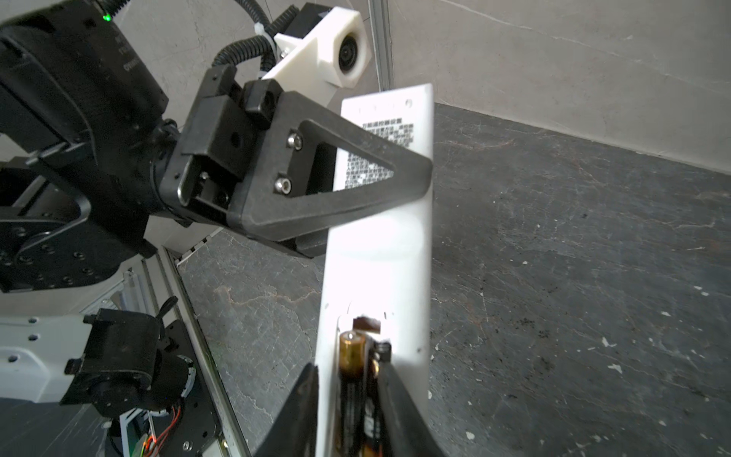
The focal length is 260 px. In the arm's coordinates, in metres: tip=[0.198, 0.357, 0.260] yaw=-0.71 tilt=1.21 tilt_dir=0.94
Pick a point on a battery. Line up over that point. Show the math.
Battery: pixel (350, 354)
Going straight down, the gripper lands at: (397, 440)
Error right in the picture ≈ 0.003 m
Error up in the picture ≈ 0.004 m
Picture right, in the arm's axes = (cos(yaw), sin(yaw)) = (cos(-0.71), sin(-0.71)) = (0.758, -0.652)
Picture up, in the arm's axes = (-sin(yaw), cos(yaw)) = (0.652, 0.758)
Move = error right * picture right + error up * picture up = 0.003 * (0.758, -0.652) + 0.004 * (0.652, 0.758) = (0.005, 0.001) m
New position = tip + move = (0.198, 0.357) + (0.005, 0.001) = (0.203, 0.358) m
Length of the move = sqrt(0.005^2 + 0.001^2) = 0.005 m
Lined up to begin with (within 0.02 m)? 0.005 < 0.02, so yes
